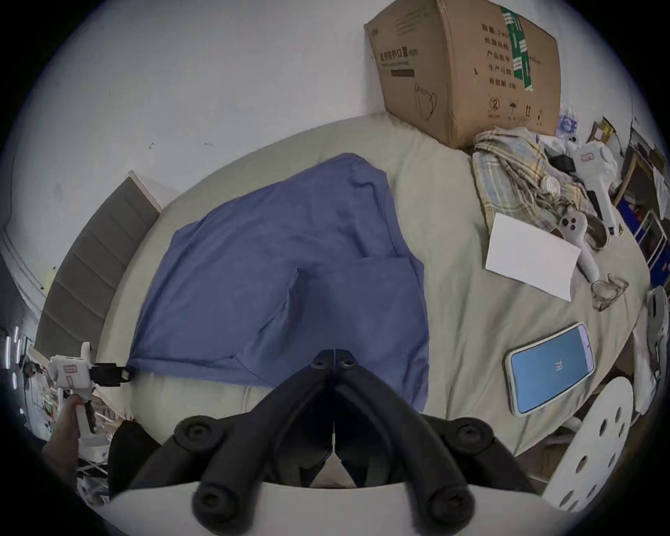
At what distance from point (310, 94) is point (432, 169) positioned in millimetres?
757

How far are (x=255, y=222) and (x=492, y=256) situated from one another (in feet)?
1.43

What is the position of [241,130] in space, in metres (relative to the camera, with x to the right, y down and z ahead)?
(-0.471, -0.694, 0.769)

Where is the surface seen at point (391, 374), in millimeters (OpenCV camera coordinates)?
(56, 105, 173)

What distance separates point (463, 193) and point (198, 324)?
1.709 feet

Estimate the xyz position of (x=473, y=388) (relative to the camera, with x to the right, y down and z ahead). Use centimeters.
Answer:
(13.8, 12.0, 14.2)

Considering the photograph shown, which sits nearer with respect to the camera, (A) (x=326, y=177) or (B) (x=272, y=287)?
(B) (x=272, y=287)

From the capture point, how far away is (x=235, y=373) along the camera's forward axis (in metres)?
0.21

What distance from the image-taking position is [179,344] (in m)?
0.26

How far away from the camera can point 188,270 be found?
14.41 inches

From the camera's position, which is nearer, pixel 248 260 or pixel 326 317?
pixel 326 317

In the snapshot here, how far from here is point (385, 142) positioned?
491mm

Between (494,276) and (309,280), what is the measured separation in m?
0.24

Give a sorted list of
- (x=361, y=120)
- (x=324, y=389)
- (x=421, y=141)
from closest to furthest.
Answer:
(x=324, y=389)
(x=421, y=141)
(x=361, y=120)

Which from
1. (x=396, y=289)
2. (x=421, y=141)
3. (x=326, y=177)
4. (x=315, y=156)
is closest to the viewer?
(x=396, y=289)

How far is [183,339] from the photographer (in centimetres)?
26.1

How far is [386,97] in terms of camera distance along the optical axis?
2.240ft

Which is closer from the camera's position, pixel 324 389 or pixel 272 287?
pixel 324 389

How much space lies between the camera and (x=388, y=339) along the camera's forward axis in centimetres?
19.5

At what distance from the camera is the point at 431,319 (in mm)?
198

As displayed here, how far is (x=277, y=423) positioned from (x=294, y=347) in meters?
0.17

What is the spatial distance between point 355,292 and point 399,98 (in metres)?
0.82

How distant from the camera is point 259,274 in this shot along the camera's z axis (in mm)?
306
